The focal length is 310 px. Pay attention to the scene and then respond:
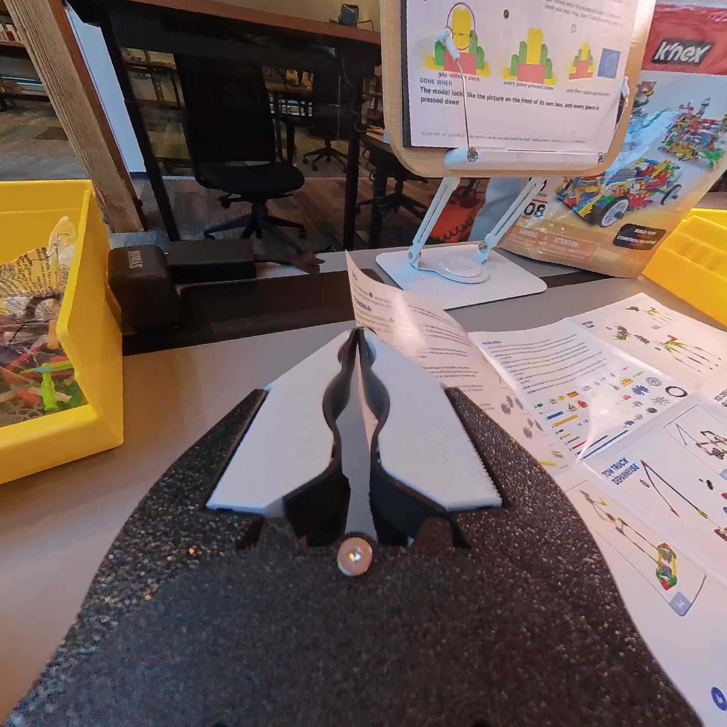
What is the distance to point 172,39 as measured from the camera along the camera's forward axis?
1.046 metres

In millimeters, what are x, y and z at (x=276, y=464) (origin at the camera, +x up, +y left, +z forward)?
(-24, 21, 73)

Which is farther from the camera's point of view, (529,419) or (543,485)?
(529,419)

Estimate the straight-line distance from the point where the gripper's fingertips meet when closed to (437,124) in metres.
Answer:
0.249

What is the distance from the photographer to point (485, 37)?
0.272m

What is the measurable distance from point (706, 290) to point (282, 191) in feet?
5.766

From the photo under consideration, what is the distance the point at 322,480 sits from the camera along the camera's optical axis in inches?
2.72

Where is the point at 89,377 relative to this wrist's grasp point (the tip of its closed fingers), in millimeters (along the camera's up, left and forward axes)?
(-22, 154, 18)

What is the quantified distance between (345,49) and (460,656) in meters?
1.726

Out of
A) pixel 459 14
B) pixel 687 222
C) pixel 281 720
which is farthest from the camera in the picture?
pixel 687 222

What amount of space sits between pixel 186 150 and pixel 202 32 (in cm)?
287.4

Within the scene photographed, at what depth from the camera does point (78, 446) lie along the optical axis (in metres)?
0.189

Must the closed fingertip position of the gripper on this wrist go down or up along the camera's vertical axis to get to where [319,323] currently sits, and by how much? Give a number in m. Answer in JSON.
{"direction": "up", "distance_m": 0.031}

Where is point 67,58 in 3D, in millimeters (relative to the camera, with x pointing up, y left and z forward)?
(1440, 1401, 1442)

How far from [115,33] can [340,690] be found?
5.581ft

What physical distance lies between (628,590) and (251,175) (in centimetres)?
204.3

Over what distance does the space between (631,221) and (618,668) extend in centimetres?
60.8

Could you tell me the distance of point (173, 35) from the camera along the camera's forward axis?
1041 millimetres

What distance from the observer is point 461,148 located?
0.286 metres

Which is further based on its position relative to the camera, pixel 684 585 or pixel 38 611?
pixel 684 585

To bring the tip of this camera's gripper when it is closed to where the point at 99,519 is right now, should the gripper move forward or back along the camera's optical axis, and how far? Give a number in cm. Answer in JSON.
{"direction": "forward", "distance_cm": 3.0}

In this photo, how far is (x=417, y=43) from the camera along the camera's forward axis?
0.831ft

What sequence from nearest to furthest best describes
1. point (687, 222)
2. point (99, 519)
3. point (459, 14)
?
1. point (99, 519)
2. point (459, 14)
3. point (687, 222)

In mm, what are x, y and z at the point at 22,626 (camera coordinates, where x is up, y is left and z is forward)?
(-127, 164, 147)

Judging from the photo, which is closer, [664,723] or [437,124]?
[664,723]

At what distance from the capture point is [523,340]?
35.3 cm

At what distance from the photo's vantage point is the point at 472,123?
0.291 metres
